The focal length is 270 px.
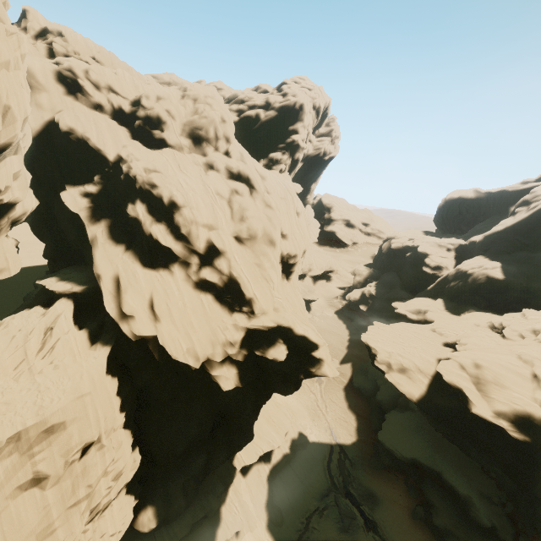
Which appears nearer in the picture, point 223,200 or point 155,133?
point 223,200

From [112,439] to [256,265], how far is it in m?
18.0

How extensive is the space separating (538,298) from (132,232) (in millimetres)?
57746

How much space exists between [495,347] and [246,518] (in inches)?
1313

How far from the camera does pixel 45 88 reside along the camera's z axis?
28.8 metres

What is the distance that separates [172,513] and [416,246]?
2432 inches

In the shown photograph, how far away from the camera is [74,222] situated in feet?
86.9

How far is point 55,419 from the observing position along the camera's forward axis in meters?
15.1

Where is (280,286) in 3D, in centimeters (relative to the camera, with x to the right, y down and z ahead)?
(110, 186, 3056)

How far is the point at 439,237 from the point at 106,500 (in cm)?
7721

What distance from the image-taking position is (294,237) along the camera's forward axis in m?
33.8

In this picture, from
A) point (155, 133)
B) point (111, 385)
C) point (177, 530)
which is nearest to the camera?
point (111, 385)

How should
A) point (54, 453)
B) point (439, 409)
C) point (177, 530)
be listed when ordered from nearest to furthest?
1. point (54, 453)
2. point (177, 530)
3. point (439, 409)

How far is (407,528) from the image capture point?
29.9m

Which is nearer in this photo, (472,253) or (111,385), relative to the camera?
(111,385)

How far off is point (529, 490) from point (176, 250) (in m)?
37.6

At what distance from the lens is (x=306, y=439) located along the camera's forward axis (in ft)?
128

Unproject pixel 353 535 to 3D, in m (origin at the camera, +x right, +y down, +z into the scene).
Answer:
(9.16, 29.16, 29.77)

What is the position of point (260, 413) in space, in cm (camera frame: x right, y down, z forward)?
(-138, 2034, 3841)

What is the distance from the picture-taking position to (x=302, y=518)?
3070 centimetres

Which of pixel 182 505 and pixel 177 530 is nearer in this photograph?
pixel 182 505

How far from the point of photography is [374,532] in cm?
3008

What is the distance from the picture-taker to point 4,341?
61.8 ft
